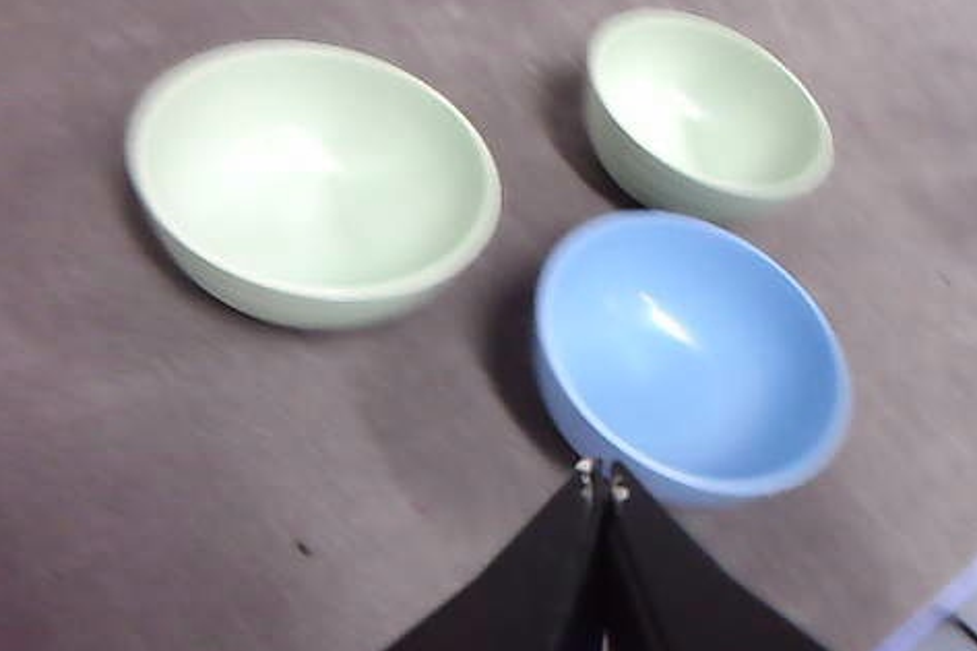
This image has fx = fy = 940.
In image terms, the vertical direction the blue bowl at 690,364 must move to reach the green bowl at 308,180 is up.
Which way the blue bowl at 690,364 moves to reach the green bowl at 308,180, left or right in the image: left.
